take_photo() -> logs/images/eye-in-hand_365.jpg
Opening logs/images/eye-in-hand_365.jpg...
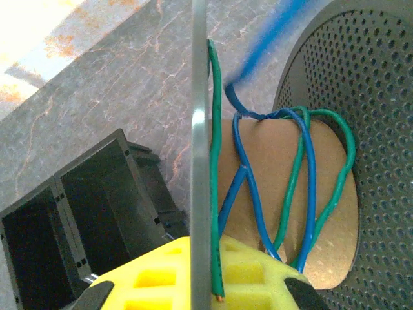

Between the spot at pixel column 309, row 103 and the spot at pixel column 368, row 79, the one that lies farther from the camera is the spot at pixel column 309, row 103.
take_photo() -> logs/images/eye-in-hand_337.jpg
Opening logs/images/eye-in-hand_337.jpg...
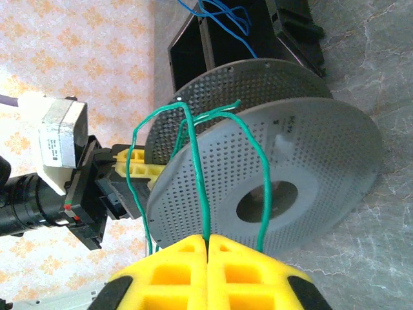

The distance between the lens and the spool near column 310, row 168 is 19 centimetres.
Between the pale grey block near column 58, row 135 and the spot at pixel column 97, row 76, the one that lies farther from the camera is the spot at pixel column 97, row 76.
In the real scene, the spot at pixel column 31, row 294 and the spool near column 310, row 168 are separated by 87 centimetres, point to point.
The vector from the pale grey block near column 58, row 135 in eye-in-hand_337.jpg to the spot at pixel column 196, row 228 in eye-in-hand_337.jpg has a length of 13 centimetres.
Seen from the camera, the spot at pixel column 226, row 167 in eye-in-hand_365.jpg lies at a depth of 10 centimetres.
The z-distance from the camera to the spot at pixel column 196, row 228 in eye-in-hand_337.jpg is 21 centimetres.
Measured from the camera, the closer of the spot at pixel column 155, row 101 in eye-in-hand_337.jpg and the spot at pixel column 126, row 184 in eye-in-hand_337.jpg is the spot at pixel column 126, row 184 in eye-in-hand_337.jpg.
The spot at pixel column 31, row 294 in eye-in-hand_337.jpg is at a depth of 71 centimetres.
